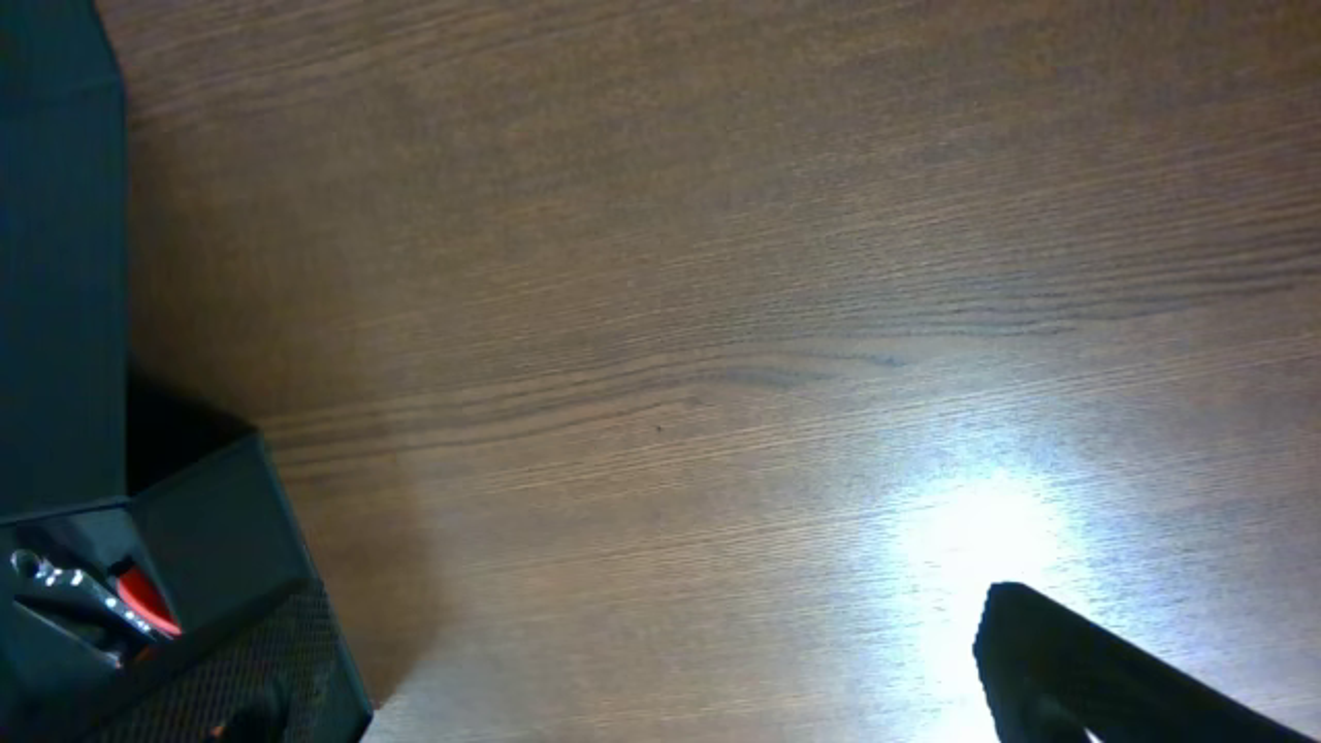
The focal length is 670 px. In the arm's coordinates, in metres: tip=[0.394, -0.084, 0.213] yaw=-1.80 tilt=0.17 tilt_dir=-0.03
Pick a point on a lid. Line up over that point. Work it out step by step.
Lid: pixel (62, 93)
Where the gripper would land: (673, 320)
Gap right in the picture ~ -0.267 m
Gap up in the picture ~ 0.097 m
Picture right, in the arm's axes = (cos(yaw), sin(yaw)) = (cos(-1.80), sin(-1.80)) = (-0.227, -0.974)
Picture up, in the arm's axes = (-sin(yaw), cos(yaw)) = (0.974, -0.227)
Move = gap right * picture right + gap up * picture up = -0.267 * (-0.227, -0.974) + 0.097 * (0.974, -0.227) = (0.155, 0.238) m
New position = tip + move = (0.394, -0.084) + (0.155, 0.238) = (0.549, 0.154) m
Length of the move = sqrt(0.155**2 + 0.238**2) = 0.284 m
Lined up to begin with (within 0.02 m)? 0.284 >= 0.02, so no
